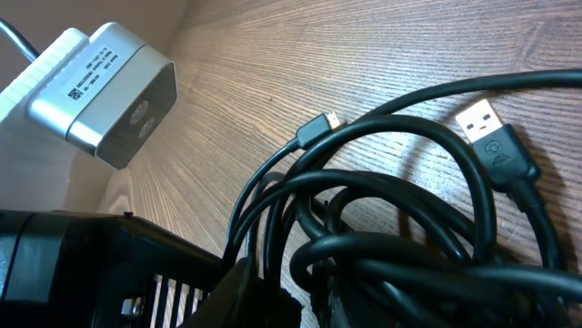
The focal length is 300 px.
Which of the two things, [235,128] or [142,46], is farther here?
[235,128]

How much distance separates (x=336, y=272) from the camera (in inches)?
3.19

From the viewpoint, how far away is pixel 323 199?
0.164 m

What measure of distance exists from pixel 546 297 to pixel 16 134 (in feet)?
0.524

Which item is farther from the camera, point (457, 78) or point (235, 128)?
point (235, 128)

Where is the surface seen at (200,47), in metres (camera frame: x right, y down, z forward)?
(-0.131, -0.172, 0.440)

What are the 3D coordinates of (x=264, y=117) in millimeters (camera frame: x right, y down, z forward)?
(-20, -37, 245)

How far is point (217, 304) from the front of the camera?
63mm

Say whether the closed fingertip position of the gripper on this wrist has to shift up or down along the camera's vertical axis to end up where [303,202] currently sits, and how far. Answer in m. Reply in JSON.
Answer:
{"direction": "up", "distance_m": 0.020}

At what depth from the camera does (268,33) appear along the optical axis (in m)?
0.289

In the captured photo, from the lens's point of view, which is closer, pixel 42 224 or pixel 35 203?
pixel 42 224

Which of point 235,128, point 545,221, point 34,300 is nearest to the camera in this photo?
point 34,300

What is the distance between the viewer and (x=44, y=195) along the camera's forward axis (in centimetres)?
10.8

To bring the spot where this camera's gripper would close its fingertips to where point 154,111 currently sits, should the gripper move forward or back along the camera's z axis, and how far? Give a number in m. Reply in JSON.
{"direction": "forward", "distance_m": 0.018}

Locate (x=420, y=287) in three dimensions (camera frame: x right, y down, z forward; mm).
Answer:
(35, 32, 76)

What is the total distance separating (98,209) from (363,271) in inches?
26.92

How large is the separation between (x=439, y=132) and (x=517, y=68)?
57mm

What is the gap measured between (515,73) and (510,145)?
0.034 meters

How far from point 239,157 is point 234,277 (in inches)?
7.19

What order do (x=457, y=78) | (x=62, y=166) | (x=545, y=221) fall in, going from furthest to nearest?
(x=457, y=78) → (x=62, y=166) → (x=545, y=221)

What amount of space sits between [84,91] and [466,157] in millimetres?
119

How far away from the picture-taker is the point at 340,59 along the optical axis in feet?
0.652

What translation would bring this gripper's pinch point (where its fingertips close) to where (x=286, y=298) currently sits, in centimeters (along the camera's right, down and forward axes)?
(0.0, 1.8, 2.1)

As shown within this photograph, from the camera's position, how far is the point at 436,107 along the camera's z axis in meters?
0.138

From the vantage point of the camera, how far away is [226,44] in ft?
1.193

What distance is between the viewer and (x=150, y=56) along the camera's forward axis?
0.099 m

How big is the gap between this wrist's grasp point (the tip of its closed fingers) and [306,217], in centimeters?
2.1
